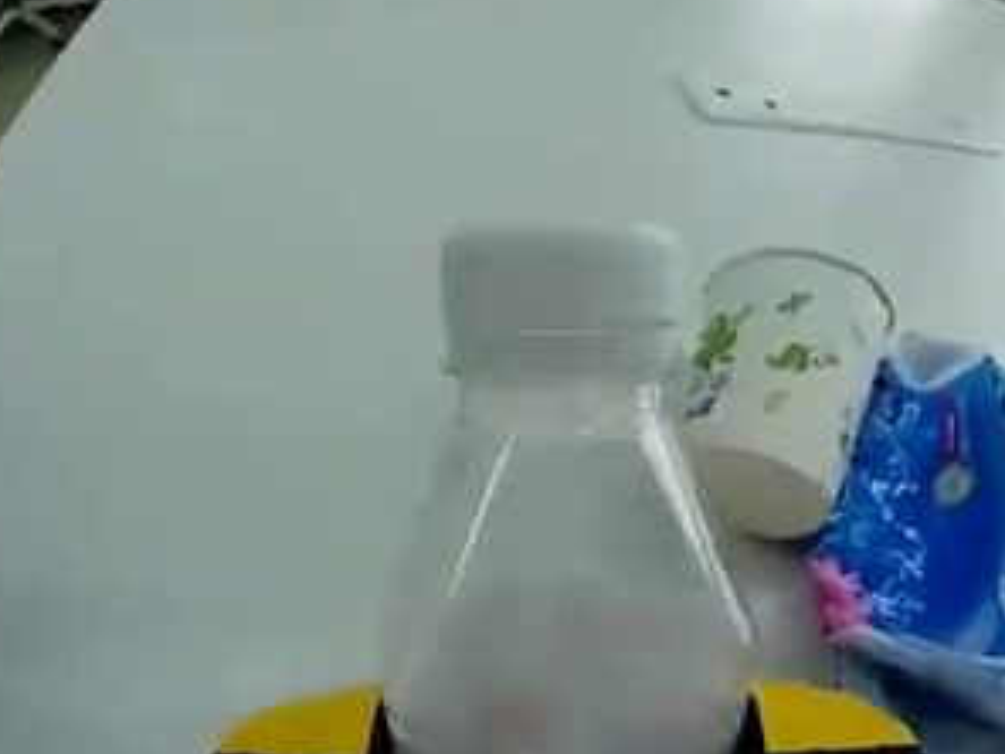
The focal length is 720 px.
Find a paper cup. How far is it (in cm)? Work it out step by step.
Position in the image: (792, 331)
Edges: (695, 363), (856, 417)
Size in the image = √((856 - 695)² + (417 - 363)²) = 170 px
Physical size ≈ 5.3 cm
Depth = focal length × physical size / size in the image = 720 × 5.3 / 170 = 22.4 cm
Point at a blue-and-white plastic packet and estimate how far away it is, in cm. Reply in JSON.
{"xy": [948, 551], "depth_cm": 20.4}
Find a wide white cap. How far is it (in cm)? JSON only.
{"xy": [521, 280], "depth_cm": 8.4}
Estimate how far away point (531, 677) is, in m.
0.080
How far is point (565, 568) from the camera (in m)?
0.082
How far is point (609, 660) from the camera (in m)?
0.081
